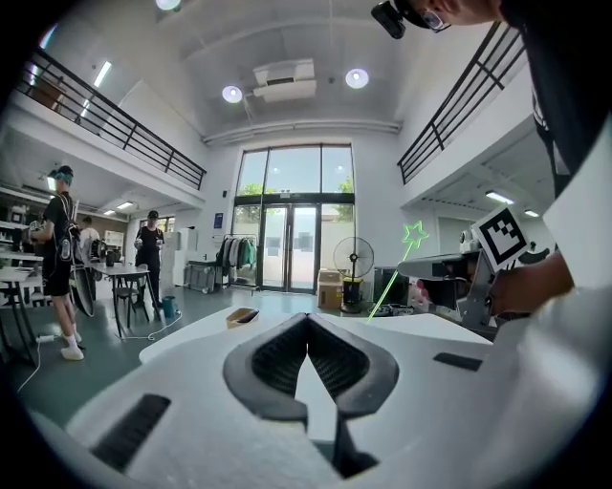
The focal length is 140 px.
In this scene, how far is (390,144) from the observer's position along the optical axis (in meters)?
3.612

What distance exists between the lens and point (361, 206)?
11.924ft

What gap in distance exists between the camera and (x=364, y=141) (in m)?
3.741

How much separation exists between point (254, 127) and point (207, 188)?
2467 mm

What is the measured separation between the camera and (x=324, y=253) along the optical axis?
3.873m

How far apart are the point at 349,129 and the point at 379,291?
15.481ft

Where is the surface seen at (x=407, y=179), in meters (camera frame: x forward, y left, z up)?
(3.248, -2.735, 1.748)

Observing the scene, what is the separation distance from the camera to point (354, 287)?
3.222 m

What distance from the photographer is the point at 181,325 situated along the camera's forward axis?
153.6cm

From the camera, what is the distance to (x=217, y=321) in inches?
21.90

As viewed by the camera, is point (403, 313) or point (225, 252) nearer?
point (403, 313)

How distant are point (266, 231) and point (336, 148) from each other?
3.427m

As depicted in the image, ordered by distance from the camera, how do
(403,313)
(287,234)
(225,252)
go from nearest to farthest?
1. (403,313)
2. (225,252)
3. (287,234)

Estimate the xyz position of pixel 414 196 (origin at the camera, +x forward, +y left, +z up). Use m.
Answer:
(2.802, -2.496, 1.096)

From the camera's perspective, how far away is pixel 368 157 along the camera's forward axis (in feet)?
12.114

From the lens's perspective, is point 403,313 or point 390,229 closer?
point 403,313

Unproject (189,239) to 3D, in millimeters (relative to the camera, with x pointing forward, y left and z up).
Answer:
(3635, 3499, 126)

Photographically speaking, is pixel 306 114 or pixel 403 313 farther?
pixel 306 114

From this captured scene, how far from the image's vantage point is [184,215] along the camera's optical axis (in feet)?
13.202

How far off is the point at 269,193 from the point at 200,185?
2.485 metres

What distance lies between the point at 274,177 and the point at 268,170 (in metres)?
0.368

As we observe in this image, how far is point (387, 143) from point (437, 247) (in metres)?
3.474

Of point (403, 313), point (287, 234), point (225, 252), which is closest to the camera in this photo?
point (403, 313)
